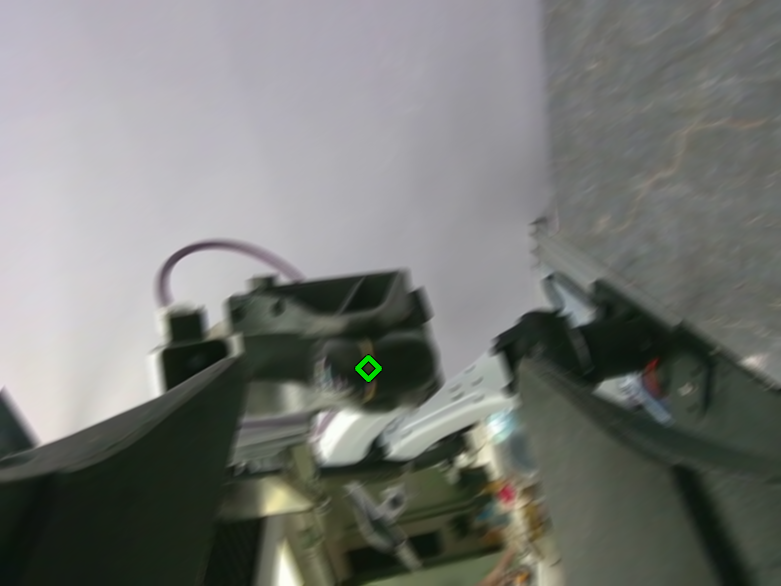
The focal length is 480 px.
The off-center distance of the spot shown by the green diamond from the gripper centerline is 0.5 cm to the left.
